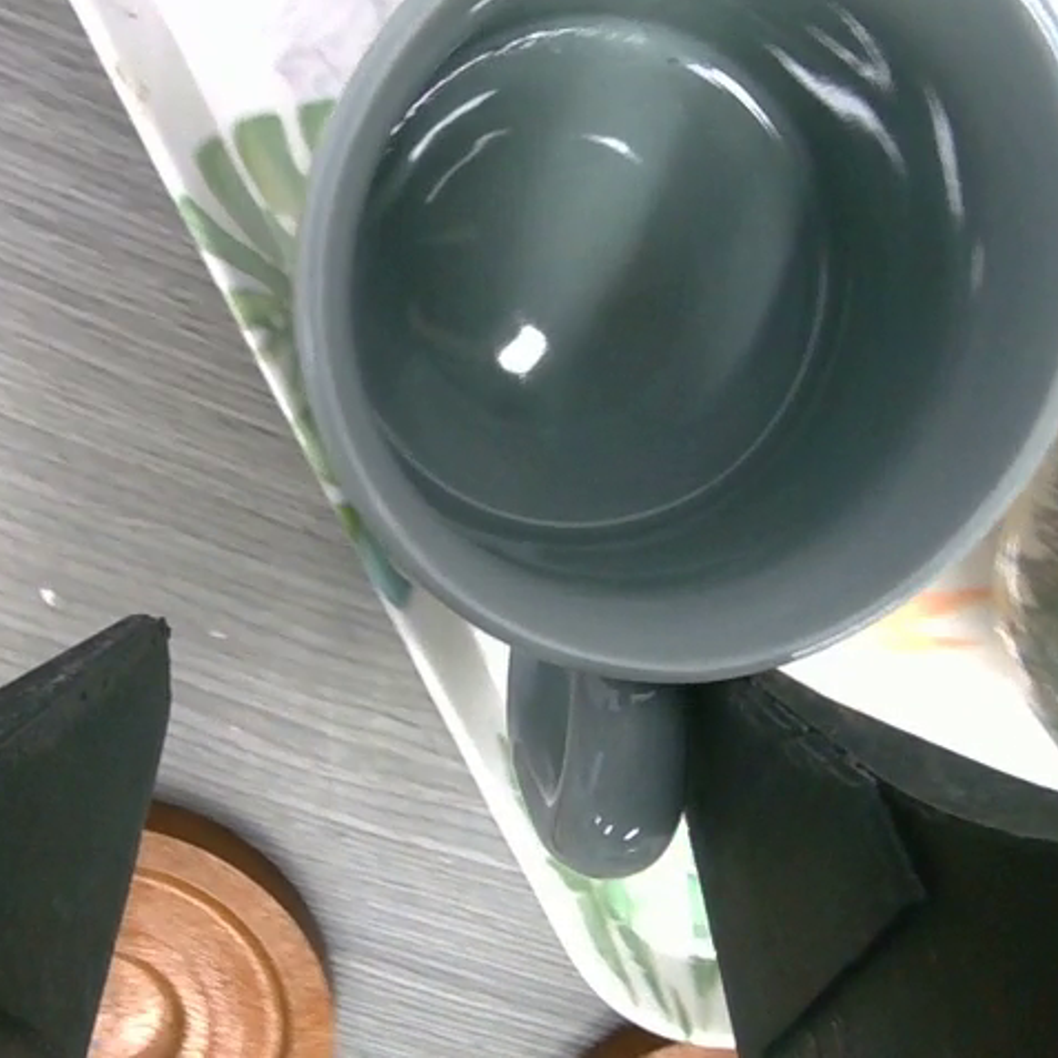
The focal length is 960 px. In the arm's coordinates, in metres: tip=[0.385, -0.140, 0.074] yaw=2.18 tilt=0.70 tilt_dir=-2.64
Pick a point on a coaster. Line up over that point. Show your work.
Coaster: pixel (218, 992)
Going straight down, the gripper lands at: (400, 586)
Offset right in the image ≈ -0.041 m
Offset up in the image ≈ -0.098 m
Image right, in the arm's axes = (cos(yaw), sin(yaw)) = (cos(2.18), sin(2.18)) = (-0.572, 0.820)
Image up, in the arm's axes = (-sin(yaw), cos(yaw)) = (-0.820, -0.572)
Move = offset right × image right + offset up × image up = -0.041 × (-0.572, 0.820) + (-0.098) × (-0.820, -0.572) = (0.104, 0.022) m
New position = tip + move = (0.385, -0.140) + (0.104, 0.022) = (0.489, -0.118) m
Distance to move = √(0.104² + 0.022²) = 0.106 m
Lined up before the move (within 0.02 m)? 0.106 ≥ 0.02, so no
